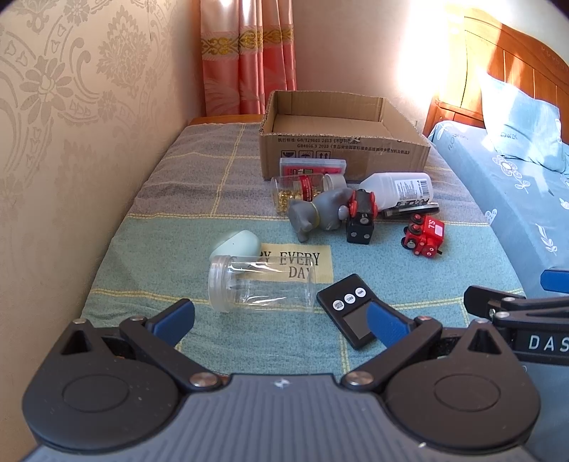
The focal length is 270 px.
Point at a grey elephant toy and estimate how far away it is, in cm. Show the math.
Location: (326, 210)
Edge pixels: (318, 194), (327, 230)
Apparent span = sqrt((327 - 318)^2 + (230 - 194)^2) = 37 px
Physical span: about 4.2 cm
Depth = focal length * physical span / apparent span = 270 * 4.2 / 37 = 30.6 cm
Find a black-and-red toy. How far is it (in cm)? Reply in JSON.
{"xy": [423, 238], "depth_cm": 27.4}
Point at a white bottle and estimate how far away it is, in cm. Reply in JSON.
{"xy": [398, 188], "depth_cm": 28.7}
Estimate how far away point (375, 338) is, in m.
0.221
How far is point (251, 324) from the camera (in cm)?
23.5
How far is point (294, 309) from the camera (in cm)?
24.5
